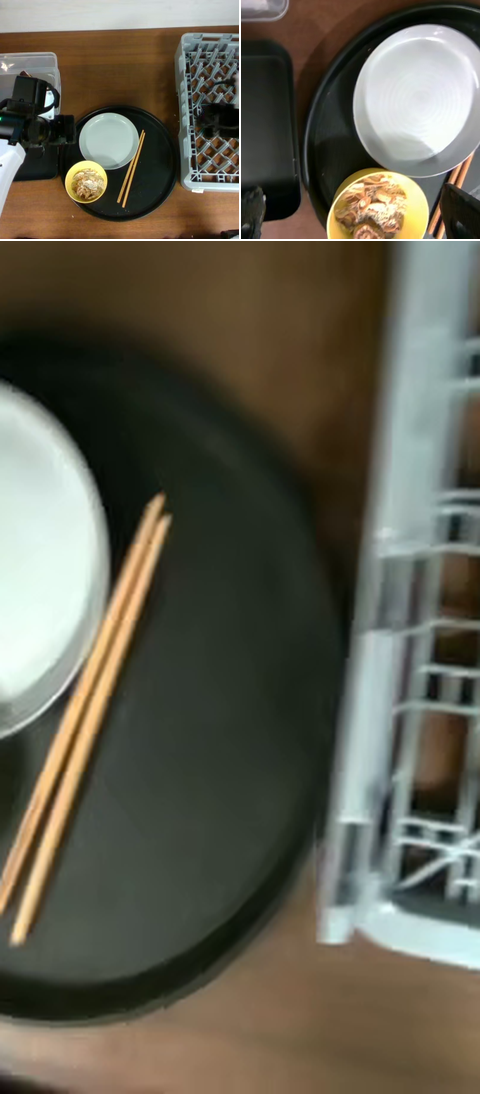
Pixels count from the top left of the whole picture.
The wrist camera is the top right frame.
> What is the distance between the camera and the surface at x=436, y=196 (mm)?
310 mm
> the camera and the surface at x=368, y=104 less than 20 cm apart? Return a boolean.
false
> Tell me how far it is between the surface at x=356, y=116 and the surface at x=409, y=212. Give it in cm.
14.4 cm
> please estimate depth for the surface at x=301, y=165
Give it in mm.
249 mm
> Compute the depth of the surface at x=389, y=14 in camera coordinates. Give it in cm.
24.9 cm
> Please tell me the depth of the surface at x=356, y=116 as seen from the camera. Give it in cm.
25.2 cm
